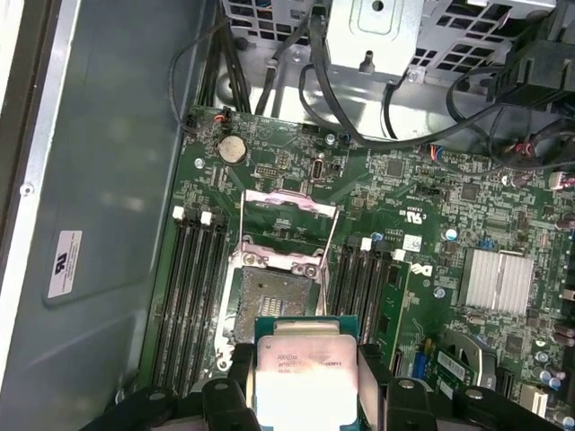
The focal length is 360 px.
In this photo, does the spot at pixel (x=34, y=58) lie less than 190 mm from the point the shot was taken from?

yes

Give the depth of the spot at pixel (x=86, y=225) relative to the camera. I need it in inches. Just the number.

6.7

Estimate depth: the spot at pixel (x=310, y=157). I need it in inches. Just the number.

10.6

